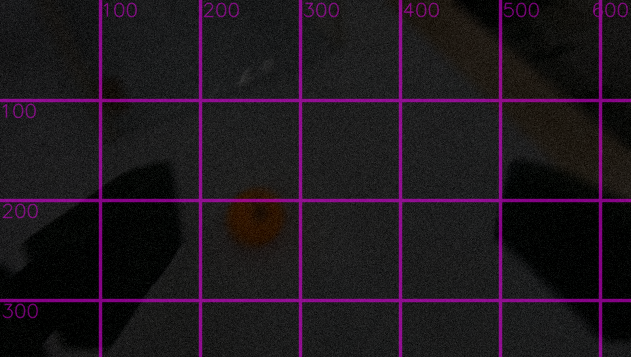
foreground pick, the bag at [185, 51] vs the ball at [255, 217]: The ball.
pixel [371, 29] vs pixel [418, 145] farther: Pixel [371, 29].
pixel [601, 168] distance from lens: 0.299 meters.
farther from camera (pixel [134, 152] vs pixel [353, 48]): Pixel [353, 48].
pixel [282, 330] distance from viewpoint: 0.214 meters.
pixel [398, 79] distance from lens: 0.324 meters.
